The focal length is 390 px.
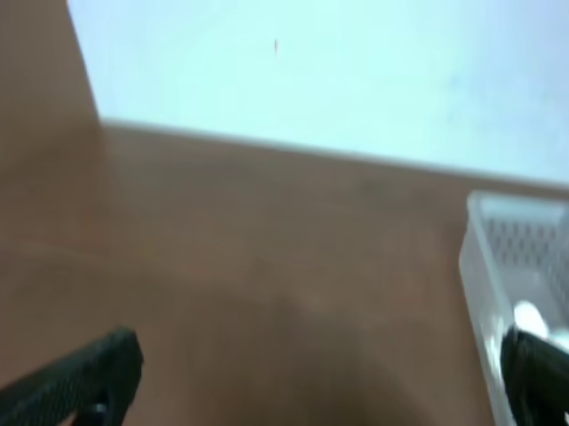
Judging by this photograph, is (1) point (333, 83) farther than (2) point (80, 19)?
No

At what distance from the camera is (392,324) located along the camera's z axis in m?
0.38

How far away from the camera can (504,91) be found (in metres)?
0.54

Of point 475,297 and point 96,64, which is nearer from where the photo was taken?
point 475,297

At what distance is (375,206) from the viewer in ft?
1.79

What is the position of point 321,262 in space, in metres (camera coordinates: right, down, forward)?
(0.045, 0.058, 0.450)

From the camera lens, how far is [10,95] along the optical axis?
0.60 metres

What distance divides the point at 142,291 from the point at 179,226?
0.11 metres

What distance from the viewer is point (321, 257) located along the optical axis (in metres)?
0.46

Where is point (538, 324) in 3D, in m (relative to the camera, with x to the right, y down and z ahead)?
(0.249, 0.110, 0.354)

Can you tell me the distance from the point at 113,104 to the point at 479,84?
643mm

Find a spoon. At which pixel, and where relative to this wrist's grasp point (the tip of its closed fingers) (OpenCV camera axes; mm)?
(529,318), offset (231, 69, 258)

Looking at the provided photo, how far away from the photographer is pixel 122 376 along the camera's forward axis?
0.09 metres

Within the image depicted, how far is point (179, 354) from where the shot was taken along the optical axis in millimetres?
353

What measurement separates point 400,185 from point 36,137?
59.1 cm

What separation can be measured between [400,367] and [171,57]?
59.2cm

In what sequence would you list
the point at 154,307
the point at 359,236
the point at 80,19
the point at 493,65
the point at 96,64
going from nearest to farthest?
the point at 154,307
the point at 359,236
the point at 493,65
the point at 80,19
the point at 96,64

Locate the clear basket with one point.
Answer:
[551,272]

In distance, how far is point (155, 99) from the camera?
718 millimetres
